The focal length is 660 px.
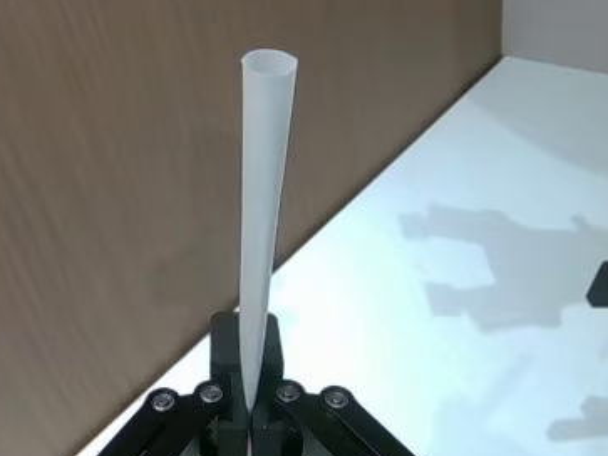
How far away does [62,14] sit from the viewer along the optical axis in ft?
1.10

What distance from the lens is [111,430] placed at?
0.48 metres

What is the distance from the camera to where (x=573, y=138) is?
0.67m

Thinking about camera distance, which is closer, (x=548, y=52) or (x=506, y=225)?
(x=506, y=225)

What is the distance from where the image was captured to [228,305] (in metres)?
0.55

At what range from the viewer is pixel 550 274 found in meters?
0.54

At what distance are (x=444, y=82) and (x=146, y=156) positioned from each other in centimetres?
40.7

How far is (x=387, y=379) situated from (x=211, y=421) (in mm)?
347

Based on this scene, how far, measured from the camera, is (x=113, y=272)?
434 mm

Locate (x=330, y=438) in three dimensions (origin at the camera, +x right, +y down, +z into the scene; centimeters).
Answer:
(0.5, 4.7, 15.1)

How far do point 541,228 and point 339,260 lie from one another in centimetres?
17.0

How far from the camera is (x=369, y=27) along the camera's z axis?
22.57 inches

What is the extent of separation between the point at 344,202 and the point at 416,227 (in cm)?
7.5

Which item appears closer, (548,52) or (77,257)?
(77,257)

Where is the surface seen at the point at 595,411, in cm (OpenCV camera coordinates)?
(18.2, 11.5, 44.9)

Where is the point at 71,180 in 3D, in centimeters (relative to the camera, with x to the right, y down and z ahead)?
(-13.9, -2.8, 38.0)

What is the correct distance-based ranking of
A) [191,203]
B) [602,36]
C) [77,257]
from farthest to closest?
[602,36] → [191,203] → [77,257]

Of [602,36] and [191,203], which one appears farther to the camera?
[602,36]

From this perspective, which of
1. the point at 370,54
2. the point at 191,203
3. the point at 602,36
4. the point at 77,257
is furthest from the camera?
the point at 602,36

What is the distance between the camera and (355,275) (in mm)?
565

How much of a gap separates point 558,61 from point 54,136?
0.61m

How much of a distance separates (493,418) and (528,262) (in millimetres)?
150

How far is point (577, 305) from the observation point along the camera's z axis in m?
0.51
